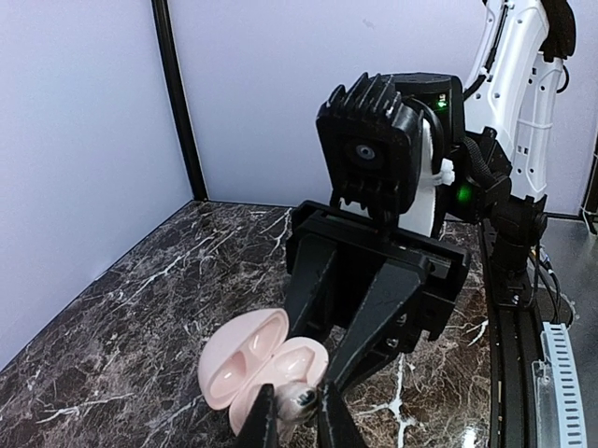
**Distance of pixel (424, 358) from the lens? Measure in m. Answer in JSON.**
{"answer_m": 0.350}

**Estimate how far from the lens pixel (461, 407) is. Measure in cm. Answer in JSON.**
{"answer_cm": 28.1}

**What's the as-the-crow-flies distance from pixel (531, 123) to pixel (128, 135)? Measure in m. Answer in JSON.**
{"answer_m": 0.772}

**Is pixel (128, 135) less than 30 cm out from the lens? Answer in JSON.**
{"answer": false}

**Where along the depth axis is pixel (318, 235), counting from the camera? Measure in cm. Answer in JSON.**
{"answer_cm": 15.8}

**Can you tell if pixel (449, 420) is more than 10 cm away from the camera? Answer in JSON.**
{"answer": true}

